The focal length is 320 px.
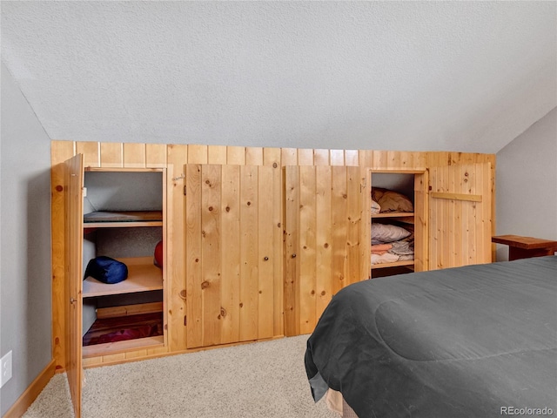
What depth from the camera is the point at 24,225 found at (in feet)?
5.79

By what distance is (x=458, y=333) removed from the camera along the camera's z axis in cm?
93

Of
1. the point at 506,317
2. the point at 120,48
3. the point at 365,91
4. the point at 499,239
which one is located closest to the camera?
the point at 506,317

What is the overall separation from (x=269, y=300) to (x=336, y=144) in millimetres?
1366

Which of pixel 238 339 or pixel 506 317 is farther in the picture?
pixel 238 339

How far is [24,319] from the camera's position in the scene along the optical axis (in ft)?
5.82

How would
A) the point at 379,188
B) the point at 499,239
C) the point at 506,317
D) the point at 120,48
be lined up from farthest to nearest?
1. the point at 379,188
2. the point at 499,239
3. the point at 120,48
4. the point at 506,317

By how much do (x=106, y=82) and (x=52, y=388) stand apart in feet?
6.13

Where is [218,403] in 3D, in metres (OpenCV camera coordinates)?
(-0.33, 1.09, 1.77)

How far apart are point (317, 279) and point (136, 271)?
1561mm

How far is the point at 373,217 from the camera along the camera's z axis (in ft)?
10.5

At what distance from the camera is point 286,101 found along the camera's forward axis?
6.78ft

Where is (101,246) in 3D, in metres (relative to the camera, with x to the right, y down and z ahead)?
(-1.63, 0.34, 2.90)

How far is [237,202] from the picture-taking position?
2.37 meters

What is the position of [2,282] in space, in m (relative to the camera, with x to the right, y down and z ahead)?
(-1.36, 0.36, 1.56)

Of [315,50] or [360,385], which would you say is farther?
[315,50]

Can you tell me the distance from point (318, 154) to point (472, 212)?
4.13 ft

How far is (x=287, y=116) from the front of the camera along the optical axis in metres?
2.19

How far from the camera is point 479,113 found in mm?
2562

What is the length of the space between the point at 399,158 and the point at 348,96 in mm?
989

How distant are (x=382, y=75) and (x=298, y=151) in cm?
85

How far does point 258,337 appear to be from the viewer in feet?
8.09

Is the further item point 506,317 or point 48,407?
point 48,407
